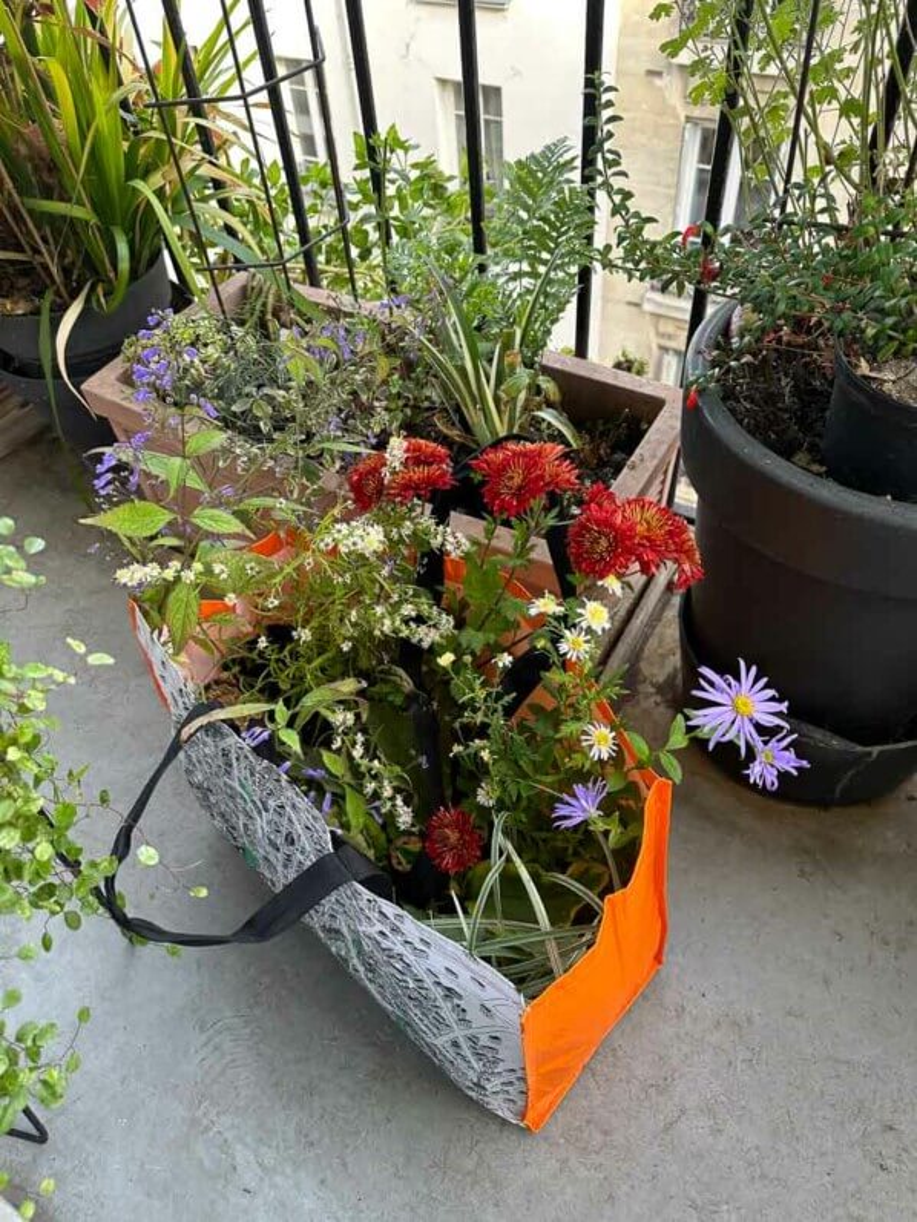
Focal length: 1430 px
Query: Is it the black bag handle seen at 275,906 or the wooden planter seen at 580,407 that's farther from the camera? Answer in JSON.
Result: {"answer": "wooden planter"}
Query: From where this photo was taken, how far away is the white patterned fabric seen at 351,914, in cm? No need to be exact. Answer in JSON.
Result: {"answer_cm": 85}
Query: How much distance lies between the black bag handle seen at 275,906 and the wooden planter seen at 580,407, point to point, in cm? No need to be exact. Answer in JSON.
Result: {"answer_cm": 52}
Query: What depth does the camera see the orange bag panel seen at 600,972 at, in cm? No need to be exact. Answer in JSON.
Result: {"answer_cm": 84}
